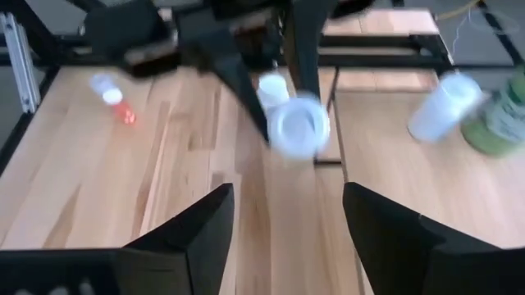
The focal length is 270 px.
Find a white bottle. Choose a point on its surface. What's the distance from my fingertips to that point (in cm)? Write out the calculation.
Where the fingertips would meet: pixel (293, 193), depth ≈ 10.9 cm
White bottle: pixel (456, 97), depth ≈ 20.5 cm
Forward = object depth − fingertip depth = 20.5 − 10.9 = 9.6 cm
Right of the fingertips ≈ 13.7 cm
Down from the fingertips ≈ -5.8 cm
Distance = √(forward² + right² + down²) = √(9.6² + 13.7² + (-5.8)²) = 17.7 cm
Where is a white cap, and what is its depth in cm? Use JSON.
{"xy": [299, 121], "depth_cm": 14.5}
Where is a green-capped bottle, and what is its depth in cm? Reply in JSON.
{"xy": [493, 131], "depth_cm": 22.6}
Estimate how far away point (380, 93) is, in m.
0.278
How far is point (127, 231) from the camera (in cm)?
34.9
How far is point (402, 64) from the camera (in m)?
0.491
